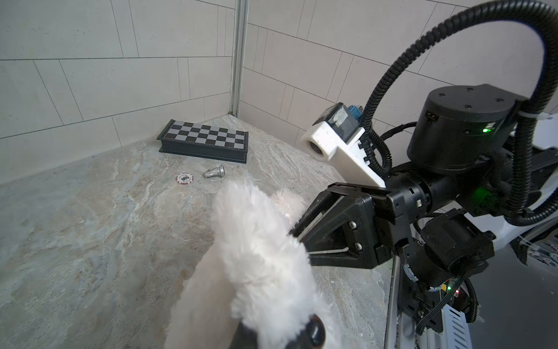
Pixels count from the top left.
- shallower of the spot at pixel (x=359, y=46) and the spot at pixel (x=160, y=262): The spot at pixel (x=160, y=262).
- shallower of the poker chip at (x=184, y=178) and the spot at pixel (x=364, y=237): The spot at pixel (x=364, y=237).
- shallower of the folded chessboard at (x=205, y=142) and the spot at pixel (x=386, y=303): The spot at pixel (x=386, y=303).
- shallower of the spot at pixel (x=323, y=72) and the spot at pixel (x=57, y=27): The spot at pixel (x=57, y=27).
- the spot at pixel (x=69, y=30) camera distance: 38.8 cm.
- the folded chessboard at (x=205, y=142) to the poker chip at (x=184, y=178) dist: 12.7 cm.
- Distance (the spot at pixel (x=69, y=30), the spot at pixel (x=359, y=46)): 68.2 cm.
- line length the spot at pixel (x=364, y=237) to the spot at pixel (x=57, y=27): 62.2 cm.
